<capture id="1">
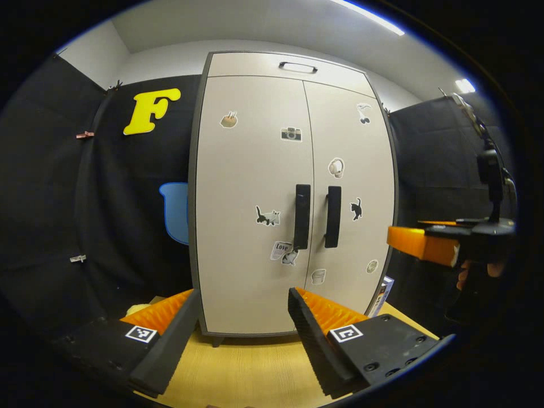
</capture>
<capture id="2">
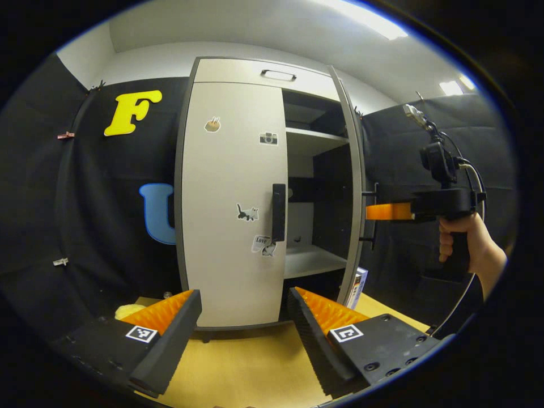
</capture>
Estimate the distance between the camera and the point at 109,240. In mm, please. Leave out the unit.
582

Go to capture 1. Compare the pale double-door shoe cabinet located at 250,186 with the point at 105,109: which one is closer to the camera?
pale double-door shoe cabinet located at 250,186

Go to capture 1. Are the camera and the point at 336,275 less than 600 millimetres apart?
yes

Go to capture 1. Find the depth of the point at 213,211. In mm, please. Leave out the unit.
367

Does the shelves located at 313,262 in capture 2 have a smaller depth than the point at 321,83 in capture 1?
no

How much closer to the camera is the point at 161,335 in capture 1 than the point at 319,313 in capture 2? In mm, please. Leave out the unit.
42

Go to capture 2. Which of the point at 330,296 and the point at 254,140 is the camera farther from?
point at 330,296

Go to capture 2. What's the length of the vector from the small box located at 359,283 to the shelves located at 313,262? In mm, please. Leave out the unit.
229

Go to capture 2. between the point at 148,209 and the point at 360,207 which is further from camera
point at 148,209

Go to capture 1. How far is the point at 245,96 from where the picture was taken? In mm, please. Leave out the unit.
368

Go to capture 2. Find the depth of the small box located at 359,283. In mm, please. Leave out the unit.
583

